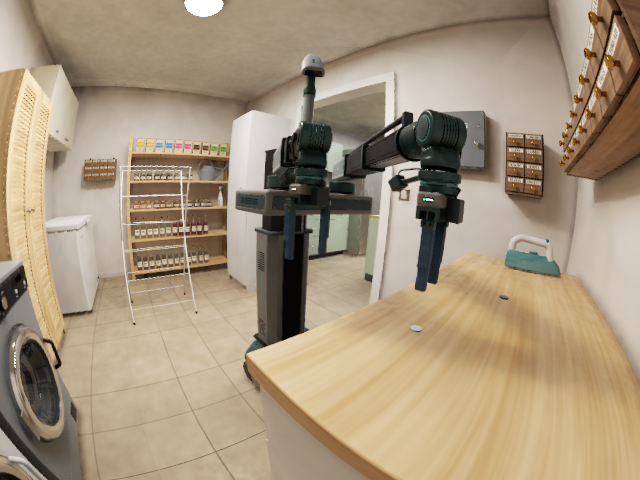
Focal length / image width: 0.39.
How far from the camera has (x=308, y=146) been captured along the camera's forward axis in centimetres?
46.2

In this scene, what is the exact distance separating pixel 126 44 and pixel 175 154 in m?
1.482

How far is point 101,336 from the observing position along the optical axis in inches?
51.23

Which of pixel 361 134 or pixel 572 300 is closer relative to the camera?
pixel 572 300

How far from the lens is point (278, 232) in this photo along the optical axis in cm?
113.6

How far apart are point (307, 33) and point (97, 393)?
116.73 inches

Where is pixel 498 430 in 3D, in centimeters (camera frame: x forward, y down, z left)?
(15.7, 20.3, -19.0)

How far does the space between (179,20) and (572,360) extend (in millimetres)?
2631

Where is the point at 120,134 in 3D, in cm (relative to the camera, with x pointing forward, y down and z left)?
(219.1, -132.7, 251.0)

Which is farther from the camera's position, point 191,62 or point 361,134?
point 361,134

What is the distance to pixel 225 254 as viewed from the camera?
3542mm

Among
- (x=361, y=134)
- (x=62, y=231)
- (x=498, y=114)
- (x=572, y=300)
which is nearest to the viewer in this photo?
(x=572, y=300)

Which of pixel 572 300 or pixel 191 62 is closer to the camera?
pixel 572 300

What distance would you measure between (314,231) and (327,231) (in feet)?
11.285

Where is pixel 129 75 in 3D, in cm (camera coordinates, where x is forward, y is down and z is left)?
(180.1, -191.1, 221.3)

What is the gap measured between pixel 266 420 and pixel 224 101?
3.839 meters

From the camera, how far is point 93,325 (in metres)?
1.390

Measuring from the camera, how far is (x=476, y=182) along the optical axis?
1.285 metres

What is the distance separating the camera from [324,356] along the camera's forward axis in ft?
1.036

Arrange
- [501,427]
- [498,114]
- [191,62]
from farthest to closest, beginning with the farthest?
[191,62]
[498,114]
[501,427]

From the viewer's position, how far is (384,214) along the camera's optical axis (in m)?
1.794

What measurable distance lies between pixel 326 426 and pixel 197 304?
2358 mm

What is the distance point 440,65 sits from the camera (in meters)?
1.300
